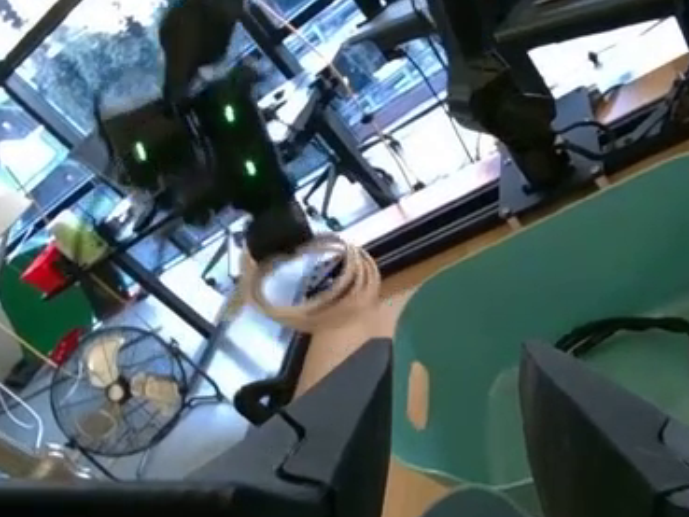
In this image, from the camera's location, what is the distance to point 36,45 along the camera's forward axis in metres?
3.80

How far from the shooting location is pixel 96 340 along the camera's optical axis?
3042mm

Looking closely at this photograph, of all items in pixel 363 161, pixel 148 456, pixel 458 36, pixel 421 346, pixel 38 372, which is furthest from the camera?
pixel 38 372

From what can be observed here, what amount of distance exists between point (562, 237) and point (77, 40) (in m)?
3.95

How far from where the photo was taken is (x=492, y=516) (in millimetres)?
336

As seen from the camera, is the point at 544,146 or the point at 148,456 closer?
the point at 544,146

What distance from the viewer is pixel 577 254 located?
462mm

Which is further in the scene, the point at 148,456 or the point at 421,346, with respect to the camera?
the point at 148,456

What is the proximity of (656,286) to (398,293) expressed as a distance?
1.164 feet

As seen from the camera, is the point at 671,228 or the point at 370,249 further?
the point at 370,249

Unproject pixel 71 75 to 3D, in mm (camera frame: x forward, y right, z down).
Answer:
(3864, -1669, -1128)

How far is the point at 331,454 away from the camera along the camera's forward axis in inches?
2.56

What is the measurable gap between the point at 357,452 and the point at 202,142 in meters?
0.51

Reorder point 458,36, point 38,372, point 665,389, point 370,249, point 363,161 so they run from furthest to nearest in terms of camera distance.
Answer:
point 38,372, point 363,161, point 370,249, point 458,36, point 665,389

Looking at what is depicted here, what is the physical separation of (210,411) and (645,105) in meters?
2.60

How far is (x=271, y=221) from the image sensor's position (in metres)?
0.57

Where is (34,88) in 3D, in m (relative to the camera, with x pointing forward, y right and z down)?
(3.910, -1.913, -1.055)

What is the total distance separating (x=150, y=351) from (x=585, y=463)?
10.505 feet

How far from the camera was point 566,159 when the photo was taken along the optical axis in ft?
2.18

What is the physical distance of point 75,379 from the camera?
310.7 centimetres

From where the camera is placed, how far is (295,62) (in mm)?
3729

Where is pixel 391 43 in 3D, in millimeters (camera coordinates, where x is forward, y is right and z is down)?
(1333, 105, -475)

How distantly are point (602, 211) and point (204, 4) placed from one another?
1.183 feet
